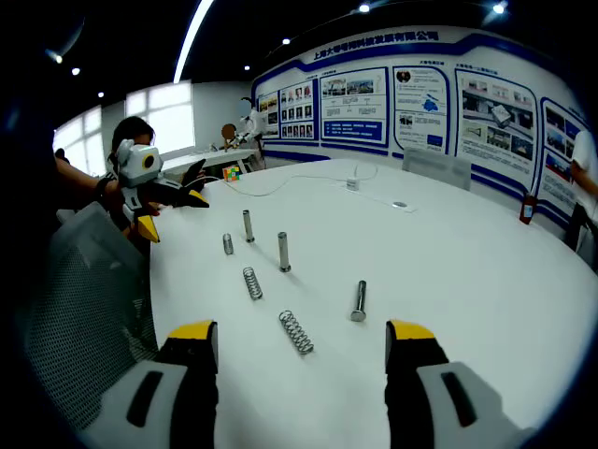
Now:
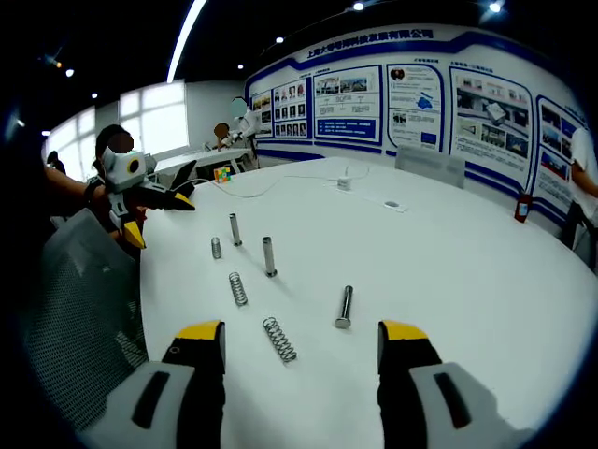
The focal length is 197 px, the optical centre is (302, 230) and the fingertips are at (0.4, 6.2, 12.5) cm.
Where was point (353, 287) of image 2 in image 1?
[366, 282]
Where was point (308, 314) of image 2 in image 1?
[323, 308]
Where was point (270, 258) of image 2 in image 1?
[285, 253]
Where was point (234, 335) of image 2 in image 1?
[247, 329]
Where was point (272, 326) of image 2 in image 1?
[288, 319]
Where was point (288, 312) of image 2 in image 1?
[303, 306]
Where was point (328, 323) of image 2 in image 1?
[343, 316]
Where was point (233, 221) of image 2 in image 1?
[246, 217]
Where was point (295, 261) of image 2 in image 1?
[308, 257]
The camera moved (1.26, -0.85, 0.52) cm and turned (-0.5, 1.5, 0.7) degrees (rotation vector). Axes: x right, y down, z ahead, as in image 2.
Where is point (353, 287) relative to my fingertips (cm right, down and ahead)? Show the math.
In image 1: (366, 282)
Lens distortion: small
Corrected for the turn = (366, 282) rotated by (0.5, -1.5, -0.7) degrees = (361, 279)
Parallax in x = 361 − 353 = 8 px, too small to triangulate
Estimated depth ≈ 24.8 cm
Right of the camera ≈ 6.8 cm
Down from the camera ≈ 7.6 cm
Offset = (right, down, depth) − fingertips = (6.8, 7.6, 24.8) − (0.4, 6.2, 12.5) = (6.4, 1.4, 12.3) cm
Would closing now pinch that exact spot? no
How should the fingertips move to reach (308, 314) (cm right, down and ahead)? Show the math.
In image 1: (323, 308)
Lens distortion: small
Corrected for the turn = (323, 308) rotated by (0.5, -1.5, -0.7) degrees = (319, 306)
Parallax in x = 319 − 308 = 11 px
Pixels from centre = 319 − 302 = 17 px
Depth = (focal length × move right − pixels from centre × move ahead) ÷ parallax = (197 × 1.26 − 17 × 0.52) ÷ 11 = (248.22 − 8.84) ÷ 11 = 239.38 ÷ 11 = 21.8 cm
Right of the camera ≈ 0.7 cm
Down from the camera ≈ 9.9 cm
Offset = (right, down, depth) − fingertips = (0.7, 9.9, 21.8) − (0.4, 6.2, 12.5) = (0.3, 3.7, 9.3) cm
Would closing now pinch that exact spot? no
